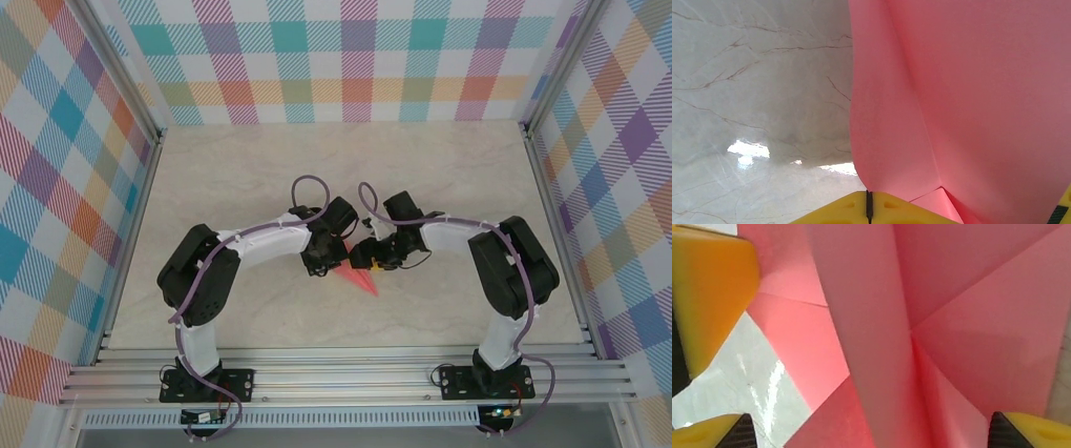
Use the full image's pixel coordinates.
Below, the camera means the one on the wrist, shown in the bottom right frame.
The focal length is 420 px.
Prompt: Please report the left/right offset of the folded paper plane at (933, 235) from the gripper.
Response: right 0.015 m

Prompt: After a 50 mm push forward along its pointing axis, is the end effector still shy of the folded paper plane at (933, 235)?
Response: no

